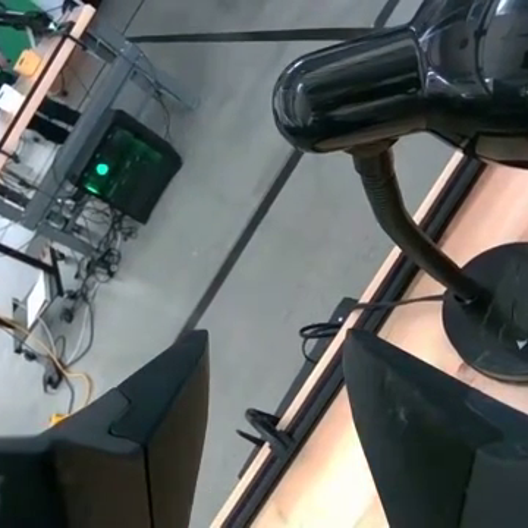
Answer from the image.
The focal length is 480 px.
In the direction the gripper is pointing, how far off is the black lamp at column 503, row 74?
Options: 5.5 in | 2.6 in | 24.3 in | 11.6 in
5.5 in
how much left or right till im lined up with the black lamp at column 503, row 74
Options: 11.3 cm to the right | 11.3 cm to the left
11.3 cm to the right
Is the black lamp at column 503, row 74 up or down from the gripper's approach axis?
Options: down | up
up
